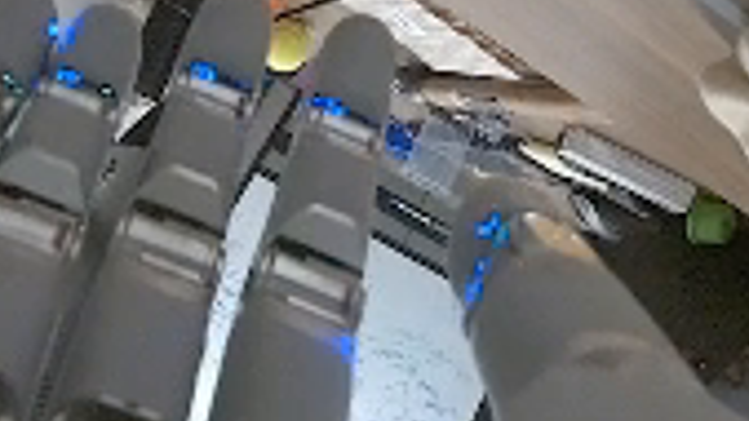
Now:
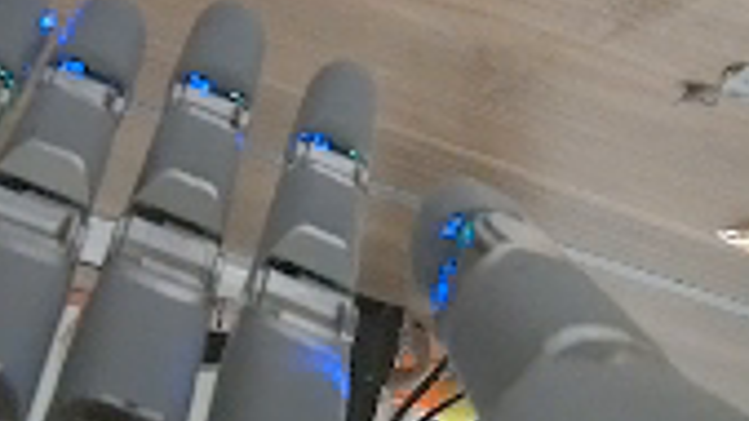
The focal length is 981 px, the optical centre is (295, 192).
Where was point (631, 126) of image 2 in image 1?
out of view
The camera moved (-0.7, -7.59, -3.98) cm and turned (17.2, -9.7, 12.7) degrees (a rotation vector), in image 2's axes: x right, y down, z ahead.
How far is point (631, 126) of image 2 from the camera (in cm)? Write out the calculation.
Match in image 1: out of view, so can't triangulate
Estimated depth ≈ 34.8 cm
